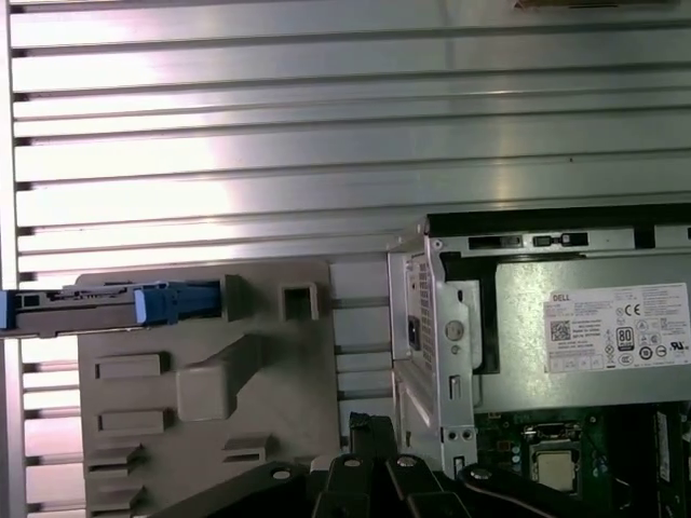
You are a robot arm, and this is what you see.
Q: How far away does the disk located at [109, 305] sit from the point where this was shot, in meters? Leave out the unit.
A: 0.217
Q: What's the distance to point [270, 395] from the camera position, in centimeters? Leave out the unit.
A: 36.5
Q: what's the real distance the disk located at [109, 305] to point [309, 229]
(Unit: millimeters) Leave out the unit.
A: 189
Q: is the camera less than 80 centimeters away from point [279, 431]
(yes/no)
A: Yes
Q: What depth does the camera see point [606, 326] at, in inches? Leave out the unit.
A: 8.6
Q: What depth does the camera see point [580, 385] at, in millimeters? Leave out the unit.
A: 217
